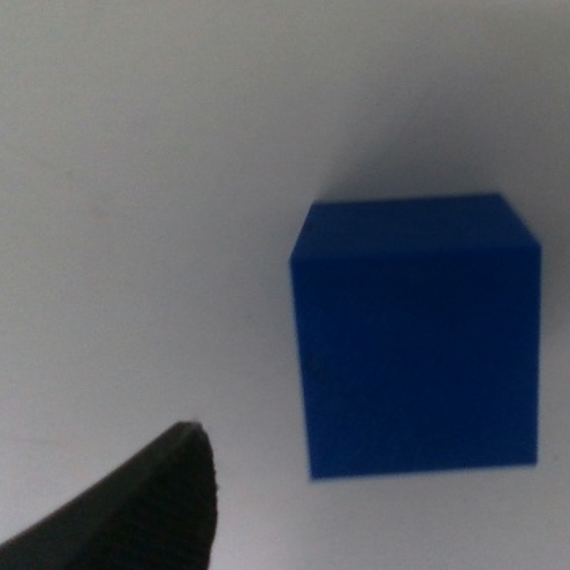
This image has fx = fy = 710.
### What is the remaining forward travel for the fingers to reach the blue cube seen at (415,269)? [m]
0.030m

